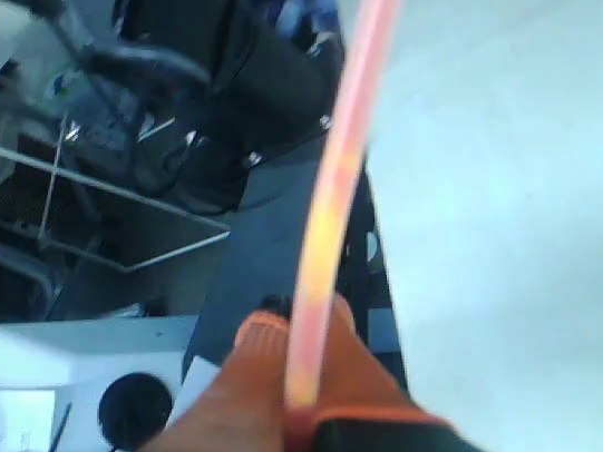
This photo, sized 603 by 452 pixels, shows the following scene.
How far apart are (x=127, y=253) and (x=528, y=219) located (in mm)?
1837

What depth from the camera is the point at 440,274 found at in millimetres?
342

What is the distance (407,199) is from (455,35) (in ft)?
0.422

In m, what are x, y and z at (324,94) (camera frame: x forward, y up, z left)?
(0.425, 0.103, -0.018)

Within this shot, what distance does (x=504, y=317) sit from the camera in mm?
312

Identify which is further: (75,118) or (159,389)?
(75,118)

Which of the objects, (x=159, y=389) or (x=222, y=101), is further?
(x=159, y=389)

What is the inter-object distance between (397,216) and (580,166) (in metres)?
0.113

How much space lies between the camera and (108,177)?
229.9 cm

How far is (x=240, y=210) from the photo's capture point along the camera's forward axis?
1.533ft

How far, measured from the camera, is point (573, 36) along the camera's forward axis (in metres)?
0.340

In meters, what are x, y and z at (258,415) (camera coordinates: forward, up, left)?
(0.074, -0.025, 0.006)

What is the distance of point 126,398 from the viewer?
1.743 ft

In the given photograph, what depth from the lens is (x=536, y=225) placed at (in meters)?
0.317

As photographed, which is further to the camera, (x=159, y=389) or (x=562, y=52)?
(x=159, y=389)

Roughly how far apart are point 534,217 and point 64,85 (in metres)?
2.190

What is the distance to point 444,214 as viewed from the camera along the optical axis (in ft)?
1.160

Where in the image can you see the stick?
(343,135)
